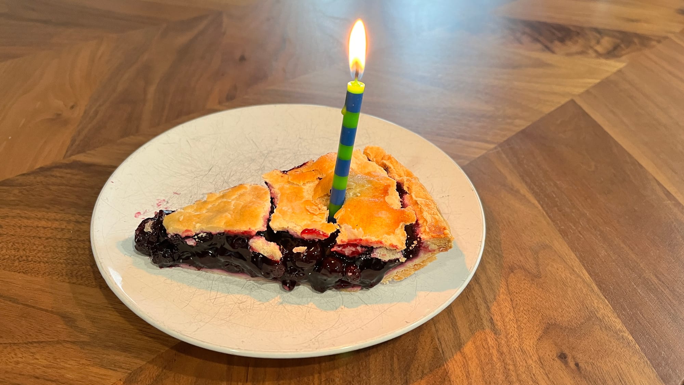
**What's the distance to the white ceramic plate seen at x=265, y=301 from the camera position? Use centimetres. A rough figure will do. Say it as you would aloud.**
twenty-four centimetres

**Please verify whether the lens is less than 10 centimetres from the slice of blueberry pie seen at x=304, y=228. (Y/N)**
N

**depth from camera for the birthday candle seen at x=349, y=118
Use centimetres. A rough figure will do. Say it as you would aloud.**
twenty-two centimetres

**Is the point at x=312, y=113 located more distant from the camera compared to the point at x=275, y=211? (Y/N)**
Y

**How distant is the white ceramic plate seen at x=265, y=301 from the point at x=384, y=232? Use centimetres. A rough figure will do. Say it as you would aloud.**
six centimetres

